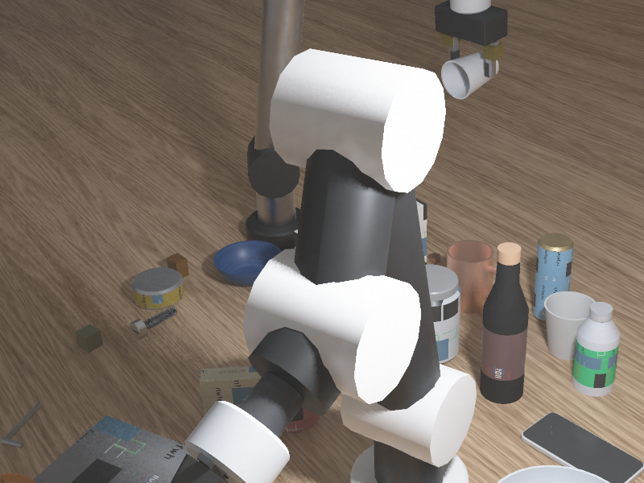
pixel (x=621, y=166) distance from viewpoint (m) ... 1.95
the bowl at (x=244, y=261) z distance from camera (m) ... 1.67
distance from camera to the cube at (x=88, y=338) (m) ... 1.47
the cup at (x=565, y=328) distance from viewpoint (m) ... 1.37
